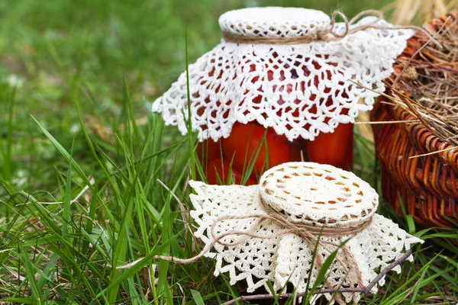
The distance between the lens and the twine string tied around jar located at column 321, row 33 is 65cm.
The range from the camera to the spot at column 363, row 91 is 64cm.
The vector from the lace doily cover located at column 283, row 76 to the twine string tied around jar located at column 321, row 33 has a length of 5cm.
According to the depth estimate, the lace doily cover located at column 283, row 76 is 64cm from the camera.
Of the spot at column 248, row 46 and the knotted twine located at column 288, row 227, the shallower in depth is the knotted twine located at column 288, row 227.
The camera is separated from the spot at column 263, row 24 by 63cm.
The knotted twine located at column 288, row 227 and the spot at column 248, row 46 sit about 16cm from each other.
